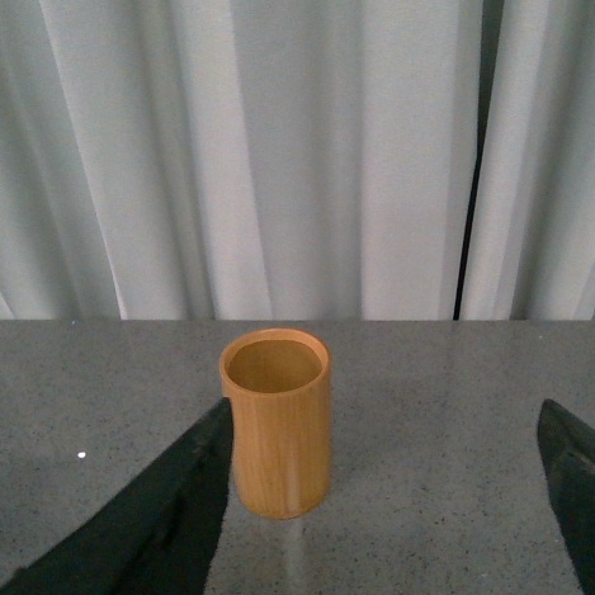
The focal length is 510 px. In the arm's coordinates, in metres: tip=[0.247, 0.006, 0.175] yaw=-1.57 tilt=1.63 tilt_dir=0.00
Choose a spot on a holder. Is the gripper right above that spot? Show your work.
Holder: pixel (278, 421)
Going straight down, the gripper lands: below the image
Error right in the image ≈ -0.050 m
Error up in the image ≈ 0.186 m
Image right, in the arm's axes = (cos(yaw), sin(yaw)) = (cos(-1.57), sin(-1.57)) = (0.001, -1.000)
Image up, in the arm's axes = (-sin(yaw), cos(yaw)) = (1.000, 0.001)
Move = error right × image right + error up × image up = -0.050 × (0.001, -1.000) + 0.186 × (1.000, 0.001) = (0.186, 0.050) m
Goal = tip + move = (0.247, 0.006) + (0.186, 0.050) = (0.433, 0.056) m
Length of the move = √(0.186² + 0.050²) = 0.193 m
Lined up (within 0.02 m)? 0.193 ≥ 0.02, so no
